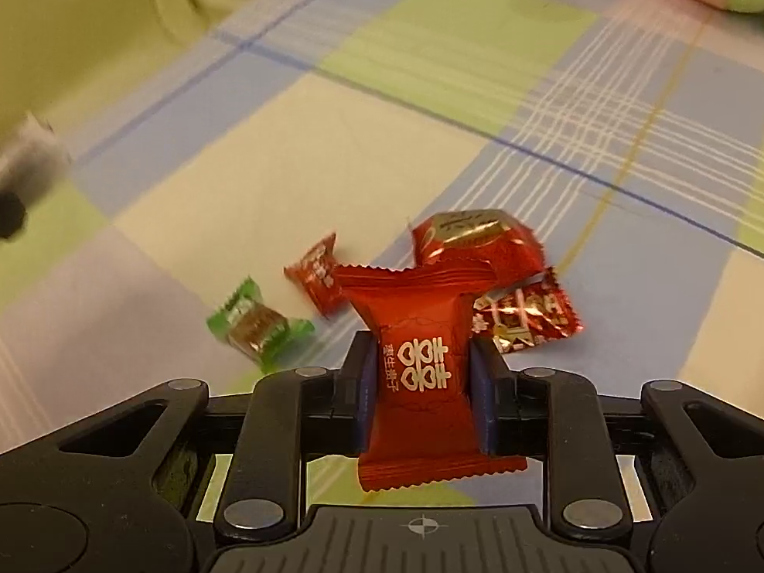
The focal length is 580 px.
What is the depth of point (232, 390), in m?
0.23
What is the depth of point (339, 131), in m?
0.34
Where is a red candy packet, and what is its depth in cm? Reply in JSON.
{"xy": [424, 360], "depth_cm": 13.2}
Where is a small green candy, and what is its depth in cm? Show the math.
Location: (258, 321)
Endpoints: (225, 300), (295, 352)
Apparent size = sqrt((295 - 225)**2 + (352 - 300)**2) = 87 px
Real size ~ 3.8 cm
Depth = focal length * real size / apparent size = 580 * 3.8 / 87 = 25.3 cm
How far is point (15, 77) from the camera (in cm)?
95.9
